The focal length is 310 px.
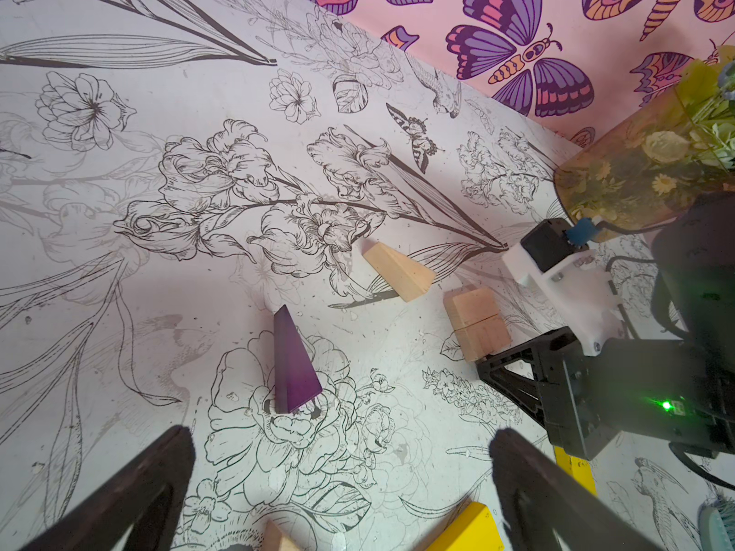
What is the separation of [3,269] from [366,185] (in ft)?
0.900

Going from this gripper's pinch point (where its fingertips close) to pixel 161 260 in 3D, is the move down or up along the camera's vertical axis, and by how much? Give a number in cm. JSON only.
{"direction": "up", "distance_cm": 5.8}

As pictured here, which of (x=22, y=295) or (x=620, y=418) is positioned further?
(x=620, y=418)

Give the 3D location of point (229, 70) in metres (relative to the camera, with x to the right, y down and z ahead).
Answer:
(-0.132, -0.182, 0.281)

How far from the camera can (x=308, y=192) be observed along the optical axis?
28.2 cm

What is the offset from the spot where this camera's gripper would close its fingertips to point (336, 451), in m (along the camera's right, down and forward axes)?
(-0.015, 0.067, 0.124)

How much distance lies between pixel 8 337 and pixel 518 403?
1.145 ft

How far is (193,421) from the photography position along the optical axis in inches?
7.11

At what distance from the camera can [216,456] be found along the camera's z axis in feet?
0.594

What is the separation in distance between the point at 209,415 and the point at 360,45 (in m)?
0.435

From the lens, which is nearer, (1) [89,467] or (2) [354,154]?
(1) [89,467]

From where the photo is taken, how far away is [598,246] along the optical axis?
55.8cm

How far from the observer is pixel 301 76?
32.8cm

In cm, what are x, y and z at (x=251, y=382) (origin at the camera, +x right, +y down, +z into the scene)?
(-7.9, 6.8, 20.5)

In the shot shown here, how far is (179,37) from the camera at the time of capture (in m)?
0.266

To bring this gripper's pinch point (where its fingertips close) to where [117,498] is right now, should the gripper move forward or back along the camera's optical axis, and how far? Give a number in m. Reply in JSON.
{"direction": "back", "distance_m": 0.032}

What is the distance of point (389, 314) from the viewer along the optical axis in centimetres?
28.3

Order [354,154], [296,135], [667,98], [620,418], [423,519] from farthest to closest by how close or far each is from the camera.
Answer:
[667,98], [354,154], [296,135], [423,519], [620,418]

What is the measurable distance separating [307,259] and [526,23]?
19.67 inches

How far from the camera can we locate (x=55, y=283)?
0.166 m

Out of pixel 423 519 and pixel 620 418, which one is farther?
pixel 423 519

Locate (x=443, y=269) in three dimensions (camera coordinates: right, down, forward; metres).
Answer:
(0.080, -0.006, 0.341)

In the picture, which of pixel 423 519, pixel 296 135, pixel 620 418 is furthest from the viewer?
pixel 296 135

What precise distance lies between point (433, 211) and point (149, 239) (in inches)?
11.09

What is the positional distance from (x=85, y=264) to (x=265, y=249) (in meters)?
0.112

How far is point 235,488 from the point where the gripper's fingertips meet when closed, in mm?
132

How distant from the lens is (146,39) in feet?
0.814
